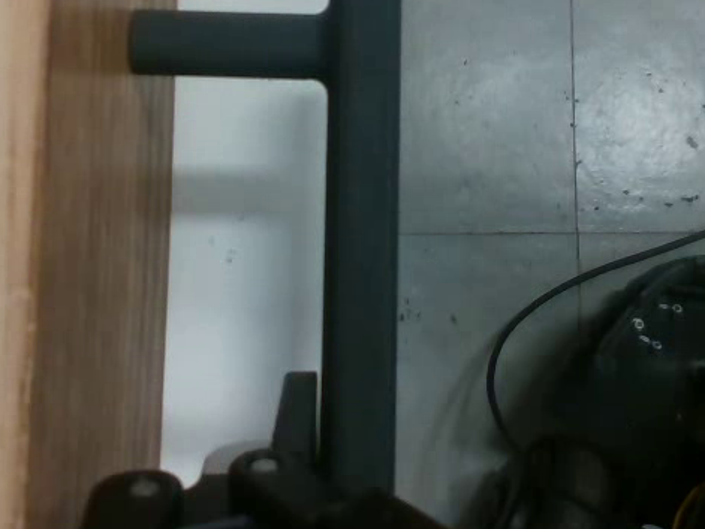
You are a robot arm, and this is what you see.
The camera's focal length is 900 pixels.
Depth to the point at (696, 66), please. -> Depth: 87.8 centimetres.
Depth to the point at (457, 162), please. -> Depth: 86.7 centimetres.
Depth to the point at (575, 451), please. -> Depth: 69.3 centimetres.
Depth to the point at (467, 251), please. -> Depth: 86.0 centimetres.
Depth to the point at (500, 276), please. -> Depth: 85.7 centimetres.
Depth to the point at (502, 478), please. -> Depth: 76.2 centimetres.
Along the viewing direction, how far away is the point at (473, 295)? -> Roughly 85.6 centimetres.
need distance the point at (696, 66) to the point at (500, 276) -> Roughly 28.3 centimetres in a straight line.
